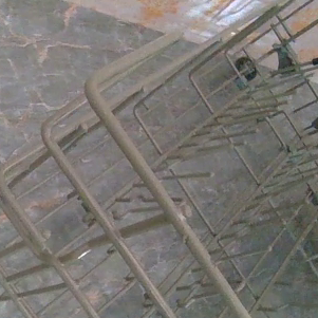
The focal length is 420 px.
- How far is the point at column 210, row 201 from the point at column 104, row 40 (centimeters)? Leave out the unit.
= 23.2
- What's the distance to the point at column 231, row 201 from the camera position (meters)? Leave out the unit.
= 0.542
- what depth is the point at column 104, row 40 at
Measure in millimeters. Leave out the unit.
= 506
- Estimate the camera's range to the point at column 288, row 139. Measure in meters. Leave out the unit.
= 0.673
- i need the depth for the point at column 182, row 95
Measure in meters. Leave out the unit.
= 0.557
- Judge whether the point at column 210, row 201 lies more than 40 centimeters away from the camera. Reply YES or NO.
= YES
